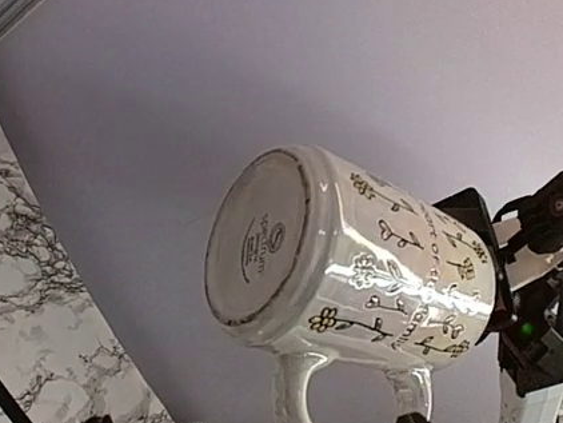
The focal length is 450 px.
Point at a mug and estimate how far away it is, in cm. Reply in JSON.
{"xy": [330, 267], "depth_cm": 14.0}
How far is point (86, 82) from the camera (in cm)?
62.1
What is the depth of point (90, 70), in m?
0.619
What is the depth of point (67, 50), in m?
0.621
